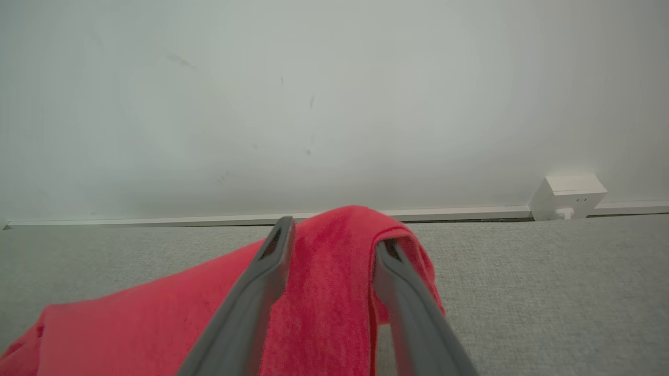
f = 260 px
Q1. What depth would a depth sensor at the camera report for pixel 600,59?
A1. About 256 mm

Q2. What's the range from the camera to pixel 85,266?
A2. About 281 mm

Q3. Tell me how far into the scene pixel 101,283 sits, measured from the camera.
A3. About 256 mm

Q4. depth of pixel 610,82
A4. About 270 mm

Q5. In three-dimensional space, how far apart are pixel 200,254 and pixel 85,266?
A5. About 160 mm

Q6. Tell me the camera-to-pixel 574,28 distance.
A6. About 242 mm

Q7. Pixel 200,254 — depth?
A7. About 246 mm

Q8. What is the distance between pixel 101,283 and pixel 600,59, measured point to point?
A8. About 571 mm

